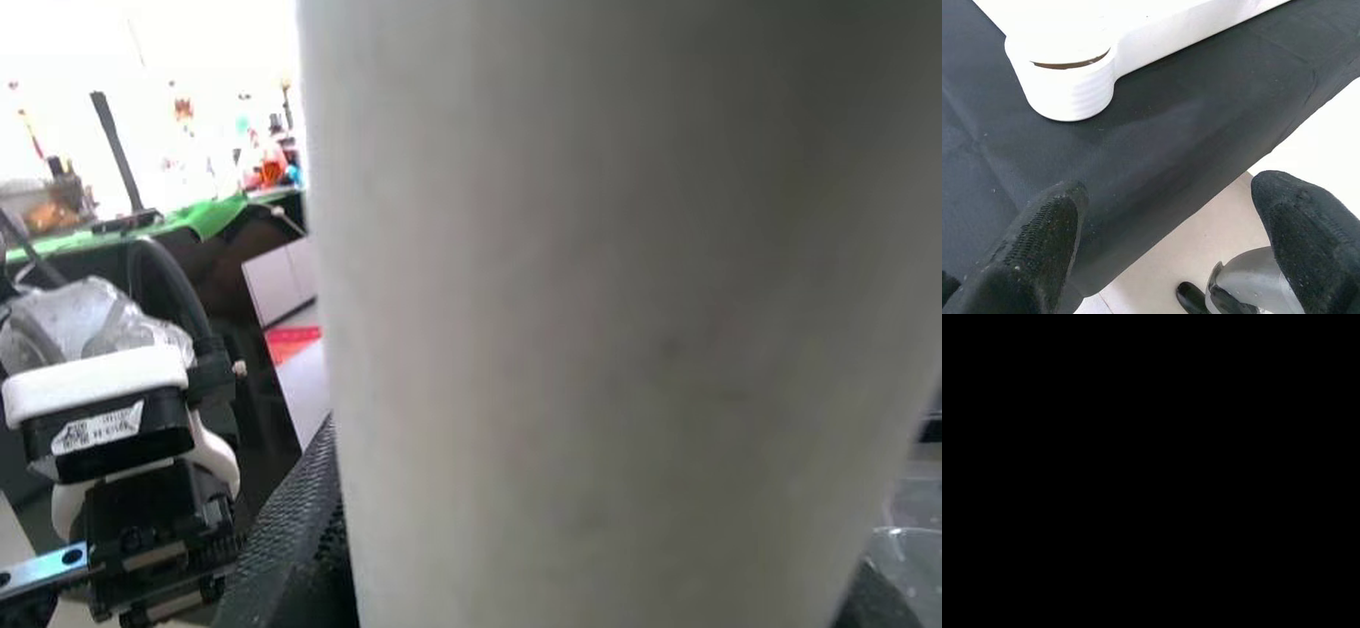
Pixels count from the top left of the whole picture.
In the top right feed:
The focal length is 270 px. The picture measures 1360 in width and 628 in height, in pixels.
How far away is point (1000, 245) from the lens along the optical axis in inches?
2.46

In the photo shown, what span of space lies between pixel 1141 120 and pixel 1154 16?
0.271ft

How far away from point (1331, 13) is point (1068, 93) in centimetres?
38.4

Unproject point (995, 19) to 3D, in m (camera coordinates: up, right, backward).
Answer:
(0.120, -0.138, -0.232)

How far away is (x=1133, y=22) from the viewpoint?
19.7cm

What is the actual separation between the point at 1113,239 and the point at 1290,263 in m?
0.123

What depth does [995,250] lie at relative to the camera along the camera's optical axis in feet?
0.200

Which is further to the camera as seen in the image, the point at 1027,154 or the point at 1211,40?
the point at 1211,40

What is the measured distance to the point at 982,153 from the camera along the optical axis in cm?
17.5

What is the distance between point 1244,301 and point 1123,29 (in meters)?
0.392

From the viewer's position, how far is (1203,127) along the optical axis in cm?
22.1

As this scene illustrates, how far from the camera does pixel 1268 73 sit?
0.886ft

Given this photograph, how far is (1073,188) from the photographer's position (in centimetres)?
9.0

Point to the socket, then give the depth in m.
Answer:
(1065,78), 0.160 m

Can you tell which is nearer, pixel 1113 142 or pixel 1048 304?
pixel 1048 304

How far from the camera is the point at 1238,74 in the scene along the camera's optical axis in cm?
25.0

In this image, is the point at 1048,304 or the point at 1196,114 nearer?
the point at 1048,304

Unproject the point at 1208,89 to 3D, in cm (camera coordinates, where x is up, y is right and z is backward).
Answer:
(5.8, 4.8, -23.1)
